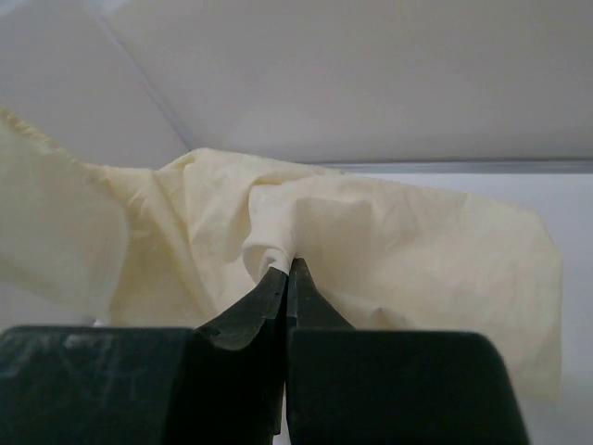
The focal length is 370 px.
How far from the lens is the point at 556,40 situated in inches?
21.80

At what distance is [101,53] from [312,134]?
0.53m

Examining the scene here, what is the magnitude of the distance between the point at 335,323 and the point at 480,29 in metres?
0.65

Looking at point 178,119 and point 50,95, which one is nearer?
point 50,95

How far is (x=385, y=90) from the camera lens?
0.72m

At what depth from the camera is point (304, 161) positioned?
3.211 ft

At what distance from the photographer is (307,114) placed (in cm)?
84.2

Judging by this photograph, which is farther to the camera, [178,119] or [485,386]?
[178,119]

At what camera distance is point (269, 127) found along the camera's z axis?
36.21 inches

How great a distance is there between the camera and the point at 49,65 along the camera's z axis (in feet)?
2.45

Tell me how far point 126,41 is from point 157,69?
85mm

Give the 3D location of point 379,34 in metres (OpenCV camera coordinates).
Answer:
(0.131, -0.326, 0.636)

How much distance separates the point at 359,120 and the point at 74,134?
0.64 m

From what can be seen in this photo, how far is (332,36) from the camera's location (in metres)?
0.67

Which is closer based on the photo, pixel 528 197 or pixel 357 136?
pixel 528 197

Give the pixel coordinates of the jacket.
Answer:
[371,250]

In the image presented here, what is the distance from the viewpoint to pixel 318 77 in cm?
75.0

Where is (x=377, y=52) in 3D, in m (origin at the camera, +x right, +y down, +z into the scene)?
(0.134, -0.307, 0.665)
